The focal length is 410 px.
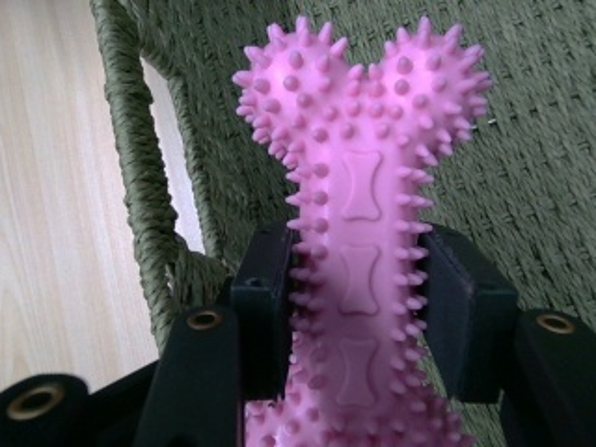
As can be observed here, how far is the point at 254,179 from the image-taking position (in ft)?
0.76

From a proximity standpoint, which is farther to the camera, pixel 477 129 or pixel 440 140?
pixel 477 129

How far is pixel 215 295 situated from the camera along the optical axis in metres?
0.13

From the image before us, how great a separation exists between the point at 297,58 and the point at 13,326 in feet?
0.91

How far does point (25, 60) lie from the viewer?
0.30 metres

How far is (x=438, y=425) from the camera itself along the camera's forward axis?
7.6 centimetres

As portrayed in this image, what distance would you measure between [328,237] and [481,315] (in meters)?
0.03

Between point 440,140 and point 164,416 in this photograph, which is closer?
point 164,416

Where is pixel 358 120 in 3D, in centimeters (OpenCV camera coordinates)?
(1.1, -1.9, 7.6)

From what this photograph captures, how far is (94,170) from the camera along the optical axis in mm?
267

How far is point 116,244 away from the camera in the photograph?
0.836 ft

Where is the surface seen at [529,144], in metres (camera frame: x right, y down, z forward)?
(0.118, -0.040, 0.201)

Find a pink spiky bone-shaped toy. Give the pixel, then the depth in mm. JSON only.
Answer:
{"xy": [358, 215], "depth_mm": 75}

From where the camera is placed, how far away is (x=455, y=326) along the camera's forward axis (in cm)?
7.2

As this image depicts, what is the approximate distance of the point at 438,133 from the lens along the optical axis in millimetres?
76

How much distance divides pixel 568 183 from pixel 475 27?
3.87 inches

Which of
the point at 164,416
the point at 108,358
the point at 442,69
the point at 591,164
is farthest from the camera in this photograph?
the point at 108,358

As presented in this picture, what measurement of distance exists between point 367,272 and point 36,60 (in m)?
0.32
